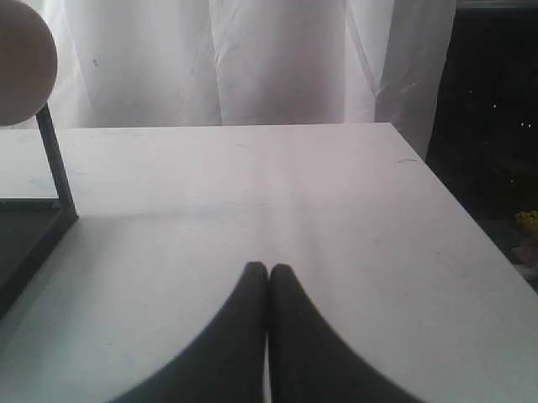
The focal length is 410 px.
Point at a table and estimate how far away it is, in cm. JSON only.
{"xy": [293, 193], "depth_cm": 54.1}
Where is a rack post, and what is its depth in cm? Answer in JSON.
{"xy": [58, 168], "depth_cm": 49.9}
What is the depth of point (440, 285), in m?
0.388
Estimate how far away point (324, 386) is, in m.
0.063
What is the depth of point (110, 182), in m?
0.576
